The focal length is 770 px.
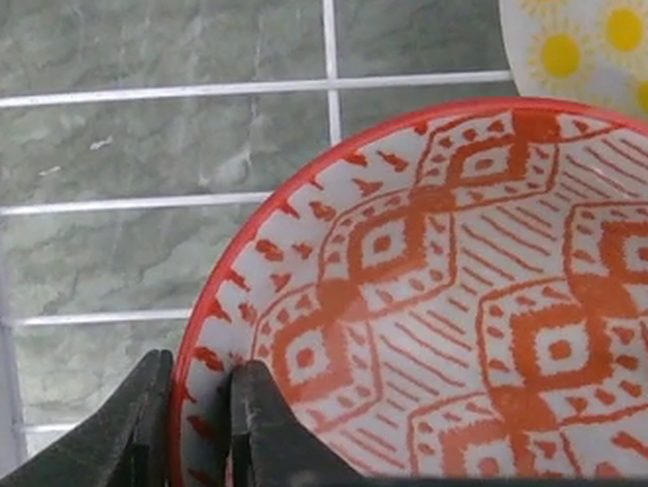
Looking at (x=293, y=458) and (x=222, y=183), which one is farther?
(x=222, y=183)

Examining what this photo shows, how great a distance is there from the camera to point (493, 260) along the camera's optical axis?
0.17 m

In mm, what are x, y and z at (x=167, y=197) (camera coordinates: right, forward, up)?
(-46, 224, 14)

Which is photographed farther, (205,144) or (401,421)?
(205,144)

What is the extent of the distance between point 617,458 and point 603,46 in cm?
8.5

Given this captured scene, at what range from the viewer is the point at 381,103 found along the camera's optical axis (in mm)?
227

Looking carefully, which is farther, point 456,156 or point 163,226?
point 163,226

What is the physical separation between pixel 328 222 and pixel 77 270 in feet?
0.34

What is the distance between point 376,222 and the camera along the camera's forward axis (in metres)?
0.16

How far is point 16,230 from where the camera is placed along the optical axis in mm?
222

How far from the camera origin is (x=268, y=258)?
142mm

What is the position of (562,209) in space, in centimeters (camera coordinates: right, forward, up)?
(4.7, 16.2, 0.7)

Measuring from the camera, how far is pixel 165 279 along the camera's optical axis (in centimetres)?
22.6

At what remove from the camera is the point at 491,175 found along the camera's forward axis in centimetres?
15.6

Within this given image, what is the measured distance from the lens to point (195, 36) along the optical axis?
0.22 m

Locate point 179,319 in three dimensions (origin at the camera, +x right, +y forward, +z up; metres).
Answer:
(-0.043, 0.228, -0.023)

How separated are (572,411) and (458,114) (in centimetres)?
7.3

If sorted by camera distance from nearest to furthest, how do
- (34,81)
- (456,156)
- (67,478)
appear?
(67,478) < (456,156) < (34,81)

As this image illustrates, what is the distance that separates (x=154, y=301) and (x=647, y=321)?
13.1 centimetres

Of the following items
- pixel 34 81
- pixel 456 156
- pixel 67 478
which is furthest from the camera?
pixel 34 81

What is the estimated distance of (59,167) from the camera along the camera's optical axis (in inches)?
8.70

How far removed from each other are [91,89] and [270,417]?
145 mm

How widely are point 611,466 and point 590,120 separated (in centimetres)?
7.5
